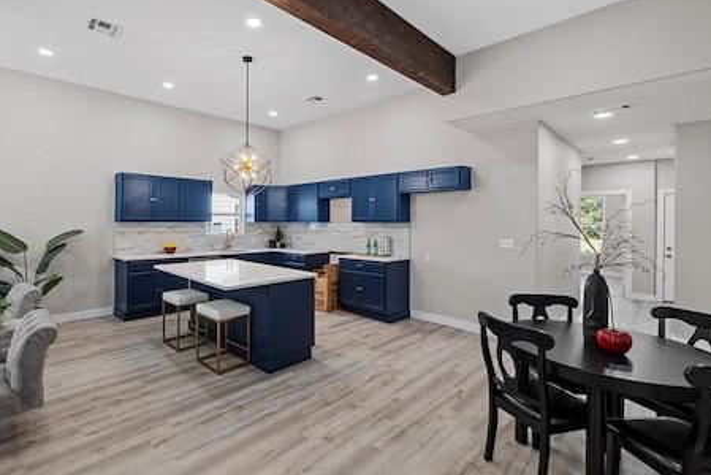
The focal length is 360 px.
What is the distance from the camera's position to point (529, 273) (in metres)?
4.84

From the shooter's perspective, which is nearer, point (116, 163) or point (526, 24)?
point (526, 24)

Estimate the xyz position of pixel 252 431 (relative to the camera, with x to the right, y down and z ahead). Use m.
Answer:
(-0.76, 1.38, 2.61)

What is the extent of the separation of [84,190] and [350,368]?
4.57m

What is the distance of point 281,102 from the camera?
18.8 ft

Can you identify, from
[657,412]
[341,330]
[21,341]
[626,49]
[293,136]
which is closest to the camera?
[21,341]

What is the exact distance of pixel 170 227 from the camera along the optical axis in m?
5.92

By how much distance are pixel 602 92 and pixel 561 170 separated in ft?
7.46

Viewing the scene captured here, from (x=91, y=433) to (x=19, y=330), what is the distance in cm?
90

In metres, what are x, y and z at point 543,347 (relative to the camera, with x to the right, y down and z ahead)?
(0.93, 0.55, 2.09)

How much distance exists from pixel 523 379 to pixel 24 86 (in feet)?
21.1

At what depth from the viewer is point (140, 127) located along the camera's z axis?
17.7 ft

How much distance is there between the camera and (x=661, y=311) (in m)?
2.99

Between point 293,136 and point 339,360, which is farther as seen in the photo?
point 293,136

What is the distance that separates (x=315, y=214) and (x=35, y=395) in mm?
5075

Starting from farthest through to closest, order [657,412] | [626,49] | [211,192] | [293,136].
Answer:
[293,136], [211,192], [626,49], [657,412]

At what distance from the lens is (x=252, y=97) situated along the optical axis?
214 inches

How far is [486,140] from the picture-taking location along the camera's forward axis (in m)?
5.08

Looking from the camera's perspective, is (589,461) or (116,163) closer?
(589,461)

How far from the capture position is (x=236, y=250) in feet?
21.5

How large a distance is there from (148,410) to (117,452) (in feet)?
1.60

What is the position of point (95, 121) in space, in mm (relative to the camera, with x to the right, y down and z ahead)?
(-3958, -1771, 4898)

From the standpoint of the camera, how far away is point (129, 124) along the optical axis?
527 cm
